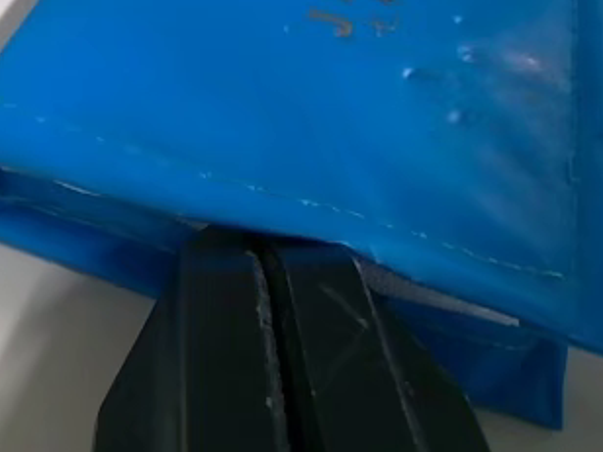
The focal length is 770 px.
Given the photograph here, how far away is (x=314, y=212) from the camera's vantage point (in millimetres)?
86

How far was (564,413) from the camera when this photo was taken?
0.362 feet

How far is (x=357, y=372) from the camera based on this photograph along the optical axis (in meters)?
0.07

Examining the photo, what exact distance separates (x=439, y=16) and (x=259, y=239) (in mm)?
47

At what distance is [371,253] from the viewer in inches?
3.33

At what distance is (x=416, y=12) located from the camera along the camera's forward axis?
0.11 m

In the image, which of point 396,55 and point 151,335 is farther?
point 396,55

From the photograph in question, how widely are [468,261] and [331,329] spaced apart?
0.02 meters

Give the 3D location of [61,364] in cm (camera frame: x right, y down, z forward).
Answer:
(-3.0, 1.8, 9.6)

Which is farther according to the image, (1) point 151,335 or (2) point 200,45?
(2) point 200,45

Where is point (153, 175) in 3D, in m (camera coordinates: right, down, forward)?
(-0.016, -0.006, 0.085)

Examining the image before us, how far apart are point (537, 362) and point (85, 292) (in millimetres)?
59

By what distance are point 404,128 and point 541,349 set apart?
0.109ft

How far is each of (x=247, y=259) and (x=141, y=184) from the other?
1.4cm

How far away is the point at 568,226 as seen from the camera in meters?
0.09

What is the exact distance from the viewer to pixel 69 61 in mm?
93

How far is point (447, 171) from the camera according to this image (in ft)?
0.31

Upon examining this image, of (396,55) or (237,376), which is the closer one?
(237,376)

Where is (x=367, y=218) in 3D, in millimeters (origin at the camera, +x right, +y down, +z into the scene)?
(7, -1, 87)

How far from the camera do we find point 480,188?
9.4cm
